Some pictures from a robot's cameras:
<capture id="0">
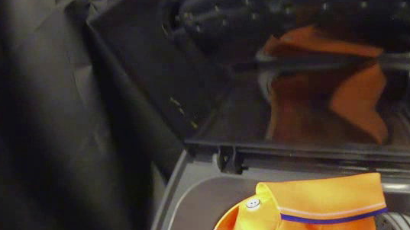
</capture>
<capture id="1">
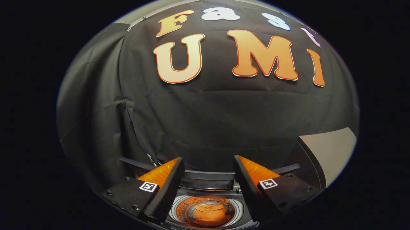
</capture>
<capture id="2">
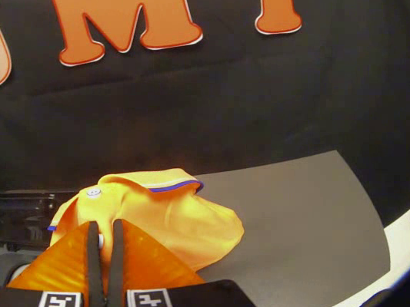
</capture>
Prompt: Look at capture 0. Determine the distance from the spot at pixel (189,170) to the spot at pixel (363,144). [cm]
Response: about 19.8 centimetres

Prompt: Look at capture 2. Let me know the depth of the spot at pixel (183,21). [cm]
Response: about 52.7 centimetres

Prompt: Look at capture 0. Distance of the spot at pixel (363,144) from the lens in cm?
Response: about 17.1 centimetres

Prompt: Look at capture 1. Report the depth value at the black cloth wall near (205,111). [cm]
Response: about 58.6 centimetres

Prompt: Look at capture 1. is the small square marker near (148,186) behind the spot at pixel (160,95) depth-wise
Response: no

